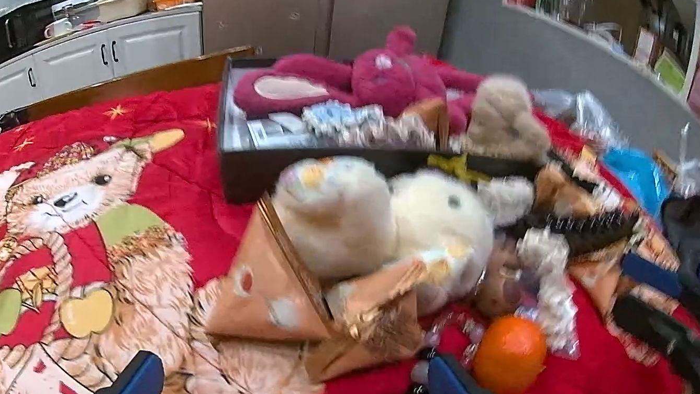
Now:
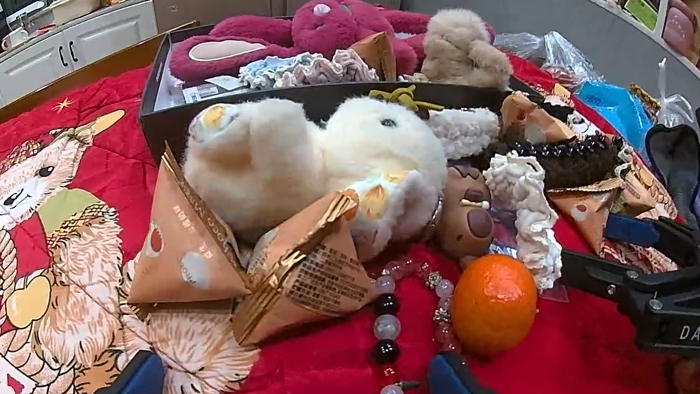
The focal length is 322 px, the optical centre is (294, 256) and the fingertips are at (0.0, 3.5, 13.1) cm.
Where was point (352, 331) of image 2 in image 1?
[403, 376]
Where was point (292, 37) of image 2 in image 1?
[352, 85]
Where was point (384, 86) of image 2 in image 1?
[440, 154]
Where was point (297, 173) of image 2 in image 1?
[376, 237]
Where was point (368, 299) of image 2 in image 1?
[417, 350]
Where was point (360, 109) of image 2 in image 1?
[431, 188]
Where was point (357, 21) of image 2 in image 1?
[415, 79]
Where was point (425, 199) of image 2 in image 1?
[474, 272]
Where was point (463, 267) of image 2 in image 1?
[490, 323]
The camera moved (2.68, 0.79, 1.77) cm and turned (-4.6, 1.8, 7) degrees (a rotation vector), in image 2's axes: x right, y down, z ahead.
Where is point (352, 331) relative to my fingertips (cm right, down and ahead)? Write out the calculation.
In image 1: (403, 376)
Lens distortion: too large to triangulate
Depth ~ 11.6 cm
Right of the camera = (x - centre x) * depth / focal length = (352 - 294) * 11.6 / 322 = 2.1 cm
Down from the camera = (y - centre y) * depth / focal length = (331 - 256) * 11.6 / 322 = 2.7 cm
Offset = (right, down, depth) - fingertips = (2.1, 2.7, 11.6) - (0.0, 3.5, 13.1) = (2.1, -0.8, -1.5) cm
Between the fingers? maybe
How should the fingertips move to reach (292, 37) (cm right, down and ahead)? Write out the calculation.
In image 1: (352, 85)
Lens distortion: too large to triangulate
Depth ~ 23.3 cm
Right of the camera ~ -0.1 cm
Down from the camera ~ -19.1 cm
Offset = (right, down, depth) - fingertips = (-0.1, -19.1, 23.3) - (0.0, 3.5, 13.1) = (-0.1, -22.6, 10.2) cm
Between the fingers? no
